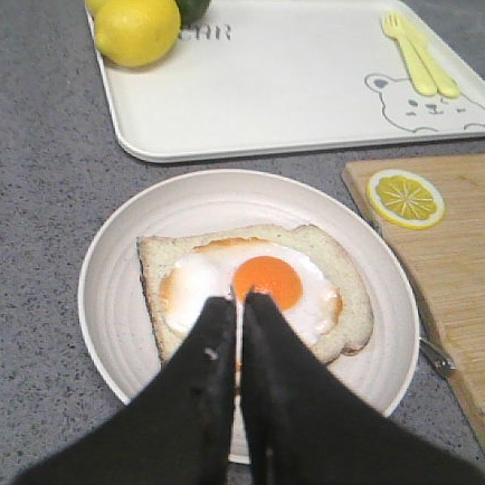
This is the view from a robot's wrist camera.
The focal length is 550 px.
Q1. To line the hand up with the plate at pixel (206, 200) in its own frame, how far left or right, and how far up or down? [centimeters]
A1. 1.8 left; 6.0 down

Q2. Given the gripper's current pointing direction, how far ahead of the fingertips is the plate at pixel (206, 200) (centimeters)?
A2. 26.5

